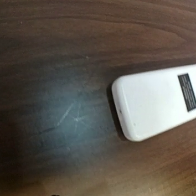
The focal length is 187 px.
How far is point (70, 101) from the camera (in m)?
0.146
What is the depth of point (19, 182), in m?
0.123
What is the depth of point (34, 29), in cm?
14.0
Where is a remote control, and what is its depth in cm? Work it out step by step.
Location: (160, 103)
Edges: (159, 70), (174, 126)
Span in the image = sqrt((174 - 159)^2 + (126 - 70)^2) = 58 px
True span ≈ 5.3 cm
Depth = focal length * true span / span in the image = 187 * 5.3 / 58 = 17.1 cm
